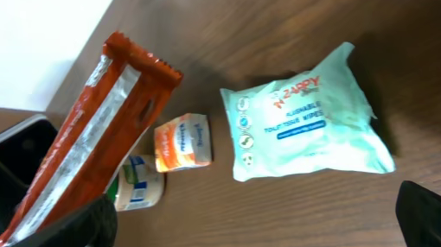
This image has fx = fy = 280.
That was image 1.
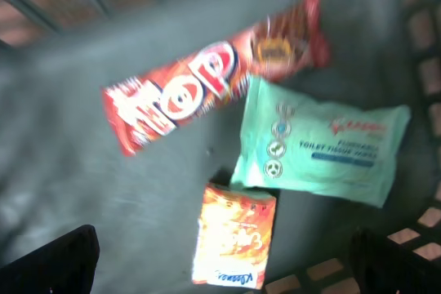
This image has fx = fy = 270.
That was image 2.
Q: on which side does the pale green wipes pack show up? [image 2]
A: right
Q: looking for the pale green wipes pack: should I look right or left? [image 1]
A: right
